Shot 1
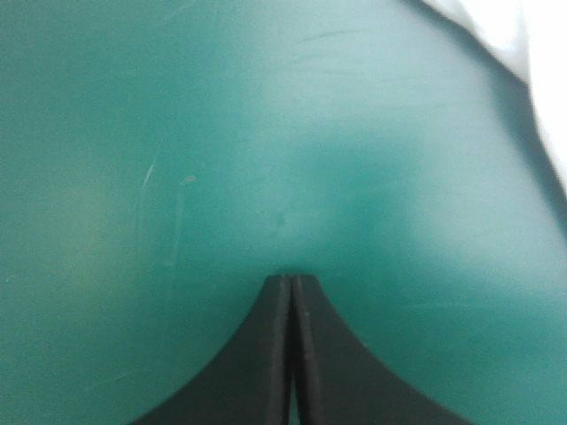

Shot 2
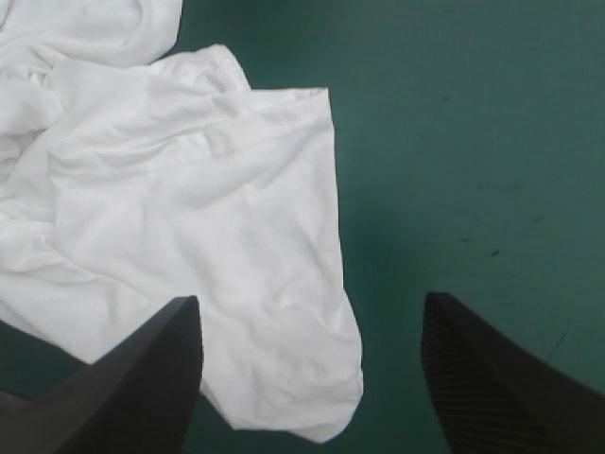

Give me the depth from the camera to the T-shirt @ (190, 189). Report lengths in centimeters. 29.7
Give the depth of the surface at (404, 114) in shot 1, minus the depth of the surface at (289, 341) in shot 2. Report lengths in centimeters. -17.0
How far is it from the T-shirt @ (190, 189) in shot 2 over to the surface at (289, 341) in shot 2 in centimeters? 11.3
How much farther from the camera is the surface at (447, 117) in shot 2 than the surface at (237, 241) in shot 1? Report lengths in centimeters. 16.3
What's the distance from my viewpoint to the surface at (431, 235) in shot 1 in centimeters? 11.5
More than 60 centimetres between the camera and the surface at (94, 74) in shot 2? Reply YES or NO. NO.
